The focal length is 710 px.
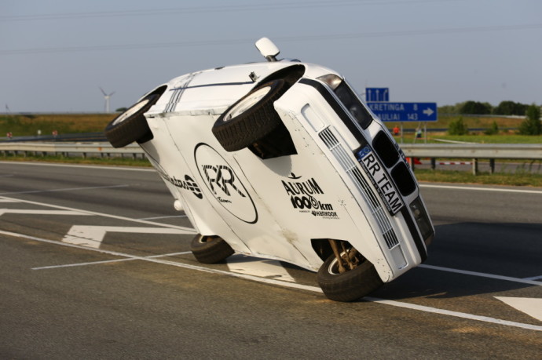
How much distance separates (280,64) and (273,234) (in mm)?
1673

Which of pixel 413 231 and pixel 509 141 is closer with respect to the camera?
pixel 413 231

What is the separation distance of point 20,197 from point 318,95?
44.9ft

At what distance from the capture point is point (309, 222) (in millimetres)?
6531

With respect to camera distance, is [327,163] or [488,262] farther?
[488,262]

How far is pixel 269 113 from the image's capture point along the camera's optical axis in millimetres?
5941

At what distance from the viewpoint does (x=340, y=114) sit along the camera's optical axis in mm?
5992

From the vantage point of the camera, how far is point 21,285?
25.9ft

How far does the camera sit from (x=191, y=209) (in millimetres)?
8180

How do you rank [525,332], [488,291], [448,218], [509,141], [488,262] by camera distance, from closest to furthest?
[525,332], [488,291], [488,262], [448,218], [509,141]

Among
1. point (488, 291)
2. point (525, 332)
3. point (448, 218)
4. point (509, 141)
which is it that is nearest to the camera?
point (525, 332)

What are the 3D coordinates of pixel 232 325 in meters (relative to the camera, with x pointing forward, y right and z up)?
(6.06, -0.32, -1.24)

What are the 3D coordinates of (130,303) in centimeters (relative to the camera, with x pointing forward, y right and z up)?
(692, -137, -120)

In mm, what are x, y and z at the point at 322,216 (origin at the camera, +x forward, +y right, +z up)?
(6344, 457, -328)

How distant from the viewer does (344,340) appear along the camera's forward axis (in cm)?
555

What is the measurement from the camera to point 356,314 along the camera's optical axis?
6.29m

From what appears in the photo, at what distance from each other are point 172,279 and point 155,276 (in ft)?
0.96

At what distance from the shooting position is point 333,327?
5.92 meters

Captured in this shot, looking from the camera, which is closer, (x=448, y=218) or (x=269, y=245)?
(x=269, y=245)

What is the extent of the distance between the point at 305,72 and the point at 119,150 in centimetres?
2666

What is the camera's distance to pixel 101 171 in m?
26.3

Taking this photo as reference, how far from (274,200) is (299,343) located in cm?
160

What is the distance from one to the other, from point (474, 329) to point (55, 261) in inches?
223
